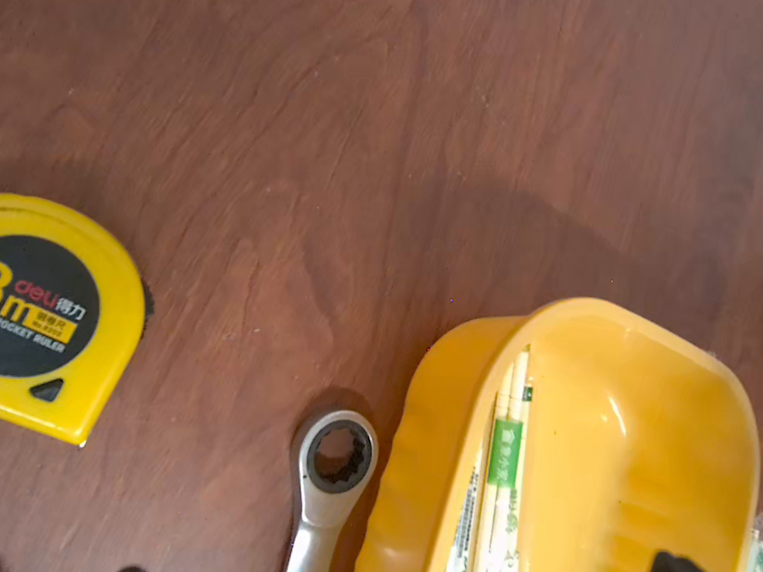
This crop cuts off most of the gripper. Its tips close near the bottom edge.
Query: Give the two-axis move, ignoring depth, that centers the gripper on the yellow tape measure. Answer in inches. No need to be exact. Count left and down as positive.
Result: 4, -1
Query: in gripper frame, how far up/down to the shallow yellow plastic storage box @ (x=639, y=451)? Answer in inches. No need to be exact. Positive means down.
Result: 4
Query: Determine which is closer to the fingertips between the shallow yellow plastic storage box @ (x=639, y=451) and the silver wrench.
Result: silver wrench
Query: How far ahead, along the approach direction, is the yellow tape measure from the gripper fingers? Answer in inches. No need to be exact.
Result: 2
